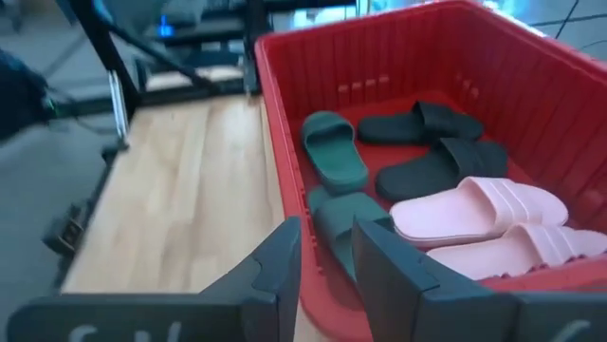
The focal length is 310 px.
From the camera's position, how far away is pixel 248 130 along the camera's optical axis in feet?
2.405

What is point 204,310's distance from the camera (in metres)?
0.034

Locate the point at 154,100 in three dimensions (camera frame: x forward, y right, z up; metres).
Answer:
(0.839, -0.403, 0.200)

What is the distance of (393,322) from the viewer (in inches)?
2.85

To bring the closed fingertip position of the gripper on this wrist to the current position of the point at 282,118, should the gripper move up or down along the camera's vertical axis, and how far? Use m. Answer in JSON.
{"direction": "up", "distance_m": 0.092}

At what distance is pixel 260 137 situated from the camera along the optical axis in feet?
2.336

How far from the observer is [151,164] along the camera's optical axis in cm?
67.1

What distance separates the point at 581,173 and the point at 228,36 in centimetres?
102.2

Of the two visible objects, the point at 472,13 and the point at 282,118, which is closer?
the point at 282,118

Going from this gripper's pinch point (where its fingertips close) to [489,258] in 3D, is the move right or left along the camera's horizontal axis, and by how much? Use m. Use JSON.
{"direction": "right", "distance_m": 0.248}

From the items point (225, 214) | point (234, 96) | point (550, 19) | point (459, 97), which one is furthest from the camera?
point (550, 19)

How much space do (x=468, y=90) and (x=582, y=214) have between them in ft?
0.997

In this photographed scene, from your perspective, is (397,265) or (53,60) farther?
(53,60)

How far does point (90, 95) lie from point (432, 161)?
916 mm

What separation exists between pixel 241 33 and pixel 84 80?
260.3 centimetres

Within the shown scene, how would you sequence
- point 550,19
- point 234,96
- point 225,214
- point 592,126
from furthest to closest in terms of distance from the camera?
point 550,19, point 234,96, point 225,214, point 592,126

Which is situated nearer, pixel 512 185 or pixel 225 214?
pixel 512 185

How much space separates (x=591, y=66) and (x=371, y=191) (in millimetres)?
339

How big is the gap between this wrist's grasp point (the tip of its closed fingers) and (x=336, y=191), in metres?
0.410

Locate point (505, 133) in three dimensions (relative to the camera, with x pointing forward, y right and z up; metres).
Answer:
(0.559, 0.372, 0.073)

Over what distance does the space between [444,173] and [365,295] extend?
0.483 m

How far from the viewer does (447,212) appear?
468 millimetres

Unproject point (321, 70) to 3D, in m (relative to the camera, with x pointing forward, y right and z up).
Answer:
(0.651, 0.043, 0.216)

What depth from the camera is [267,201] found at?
1.884 feet

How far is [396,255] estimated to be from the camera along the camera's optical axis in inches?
2.94

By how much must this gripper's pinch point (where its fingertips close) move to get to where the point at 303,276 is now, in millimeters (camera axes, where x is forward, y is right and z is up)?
(145, -9, -67)

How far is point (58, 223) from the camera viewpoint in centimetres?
50.1
